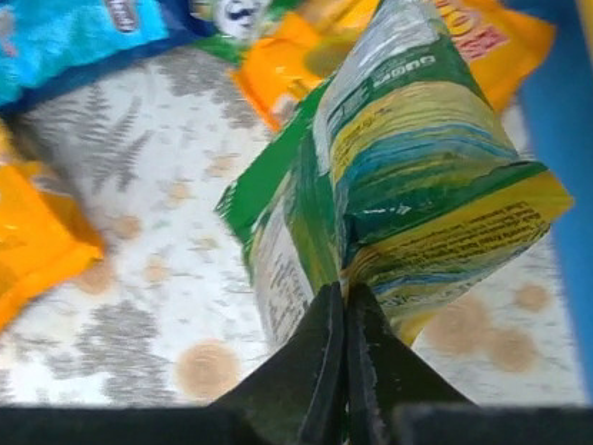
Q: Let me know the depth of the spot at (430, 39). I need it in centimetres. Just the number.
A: 14.9
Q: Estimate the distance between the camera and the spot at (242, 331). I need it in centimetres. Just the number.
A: 42.7
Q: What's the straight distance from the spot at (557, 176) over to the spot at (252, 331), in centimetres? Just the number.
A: 23.5
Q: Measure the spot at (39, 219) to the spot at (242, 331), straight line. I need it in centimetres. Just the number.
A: 14.7
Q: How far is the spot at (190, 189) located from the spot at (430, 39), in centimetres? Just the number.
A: 31.6
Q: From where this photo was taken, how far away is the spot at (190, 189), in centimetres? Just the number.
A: 44.5
